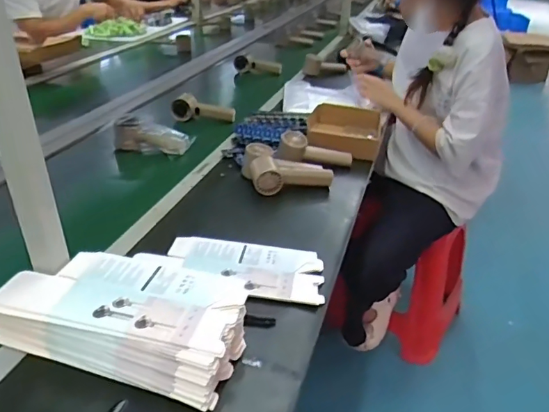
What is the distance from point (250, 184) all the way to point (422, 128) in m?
0.531

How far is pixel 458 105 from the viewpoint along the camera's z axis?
120.7 cm

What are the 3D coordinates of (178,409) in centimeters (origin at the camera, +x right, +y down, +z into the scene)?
(-9.8, 20.9, 50.7)

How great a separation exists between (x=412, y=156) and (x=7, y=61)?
110.5 centimetres

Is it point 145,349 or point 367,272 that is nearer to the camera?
point 145,349

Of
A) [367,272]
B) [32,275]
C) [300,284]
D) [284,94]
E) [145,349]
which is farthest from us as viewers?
[284,94]

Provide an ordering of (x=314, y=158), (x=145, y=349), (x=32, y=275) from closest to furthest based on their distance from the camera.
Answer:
(x=145, y=349)
(x=32, y=275)
(x=314, y=158)

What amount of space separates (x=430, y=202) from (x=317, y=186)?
519mm

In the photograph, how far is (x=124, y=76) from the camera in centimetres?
237.6

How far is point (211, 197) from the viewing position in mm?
911

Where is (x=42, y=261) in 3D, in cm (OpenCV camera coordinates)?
(-27.3, 6.5, 58.6)

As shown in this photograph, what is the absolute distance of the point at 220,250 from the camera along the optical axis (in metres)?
0.743

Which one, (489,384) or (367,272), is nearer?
(367,272)

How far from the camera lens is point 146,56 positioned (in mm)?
2423

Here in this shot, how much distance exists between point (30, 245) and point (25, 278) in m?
0.043

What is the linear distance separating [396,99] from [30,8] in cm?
170.3

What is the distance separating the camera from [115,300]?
0.556 meters

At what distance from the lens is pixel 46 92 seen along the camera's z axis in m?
1.730

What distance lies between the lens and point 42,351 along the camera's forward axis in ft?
1.828

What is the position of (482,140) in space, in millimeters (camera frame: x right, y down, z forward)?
(530, -166, 1241)

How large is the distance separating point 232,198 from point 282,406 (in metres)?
0.471

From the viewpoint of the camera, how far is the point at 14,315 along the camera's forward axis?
0.545 metres

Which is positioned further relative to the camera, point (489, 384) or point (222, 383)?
point (489, 384)
